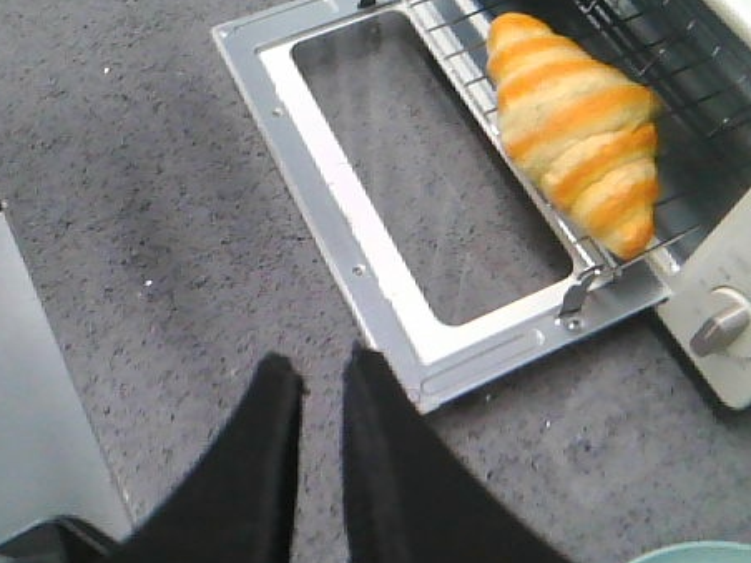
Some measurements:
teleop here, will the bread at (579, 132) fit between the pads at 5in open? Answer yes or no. Yes.
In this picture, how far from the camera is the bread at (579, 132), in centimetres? 40.3
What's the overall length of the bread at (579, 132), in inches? 4.6
